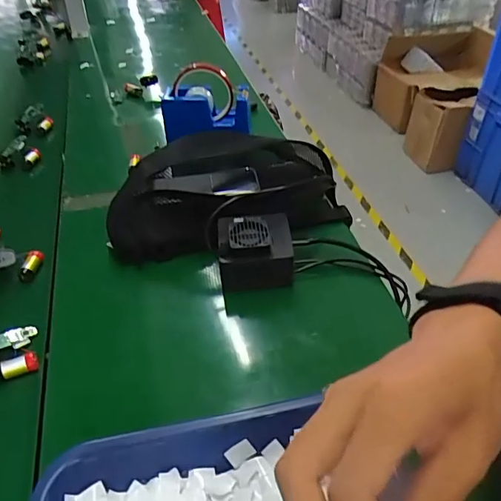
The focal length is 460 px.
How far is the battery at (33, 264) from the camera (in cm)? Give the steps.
Endpoints: (38, 250), (24, 281)
Physical size: about 3.9 cm
Apparent size = sqrt((38 - 24)^2 + (281 - 250)^2) = 34 px
Depth = focal length * physical size / apparent size = 460 * 3.9 / 34 = 52.8 cm
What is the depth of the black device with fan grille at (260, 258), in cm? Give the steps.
Endpoints: (255, 216), (255, 290)
Physical size: about 7.8 cm
Apparent size = 290 - 216 = 74 px
Depth = focal length * physical size / apparent size = 460 * 7.8 / 74 = 48.5 cm
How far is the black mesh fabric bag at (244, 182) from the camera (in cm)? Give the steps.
Endpoints: (107, 210), (332, 168)
Physical size: about 27.8 cm
Apparent size = sqrt((332 - 107)^2 + (210 - 168)^2) = 229 px
Depth = focal length * physical size / apparent size = 460 * 27.8 / 229 = 55.8 cm
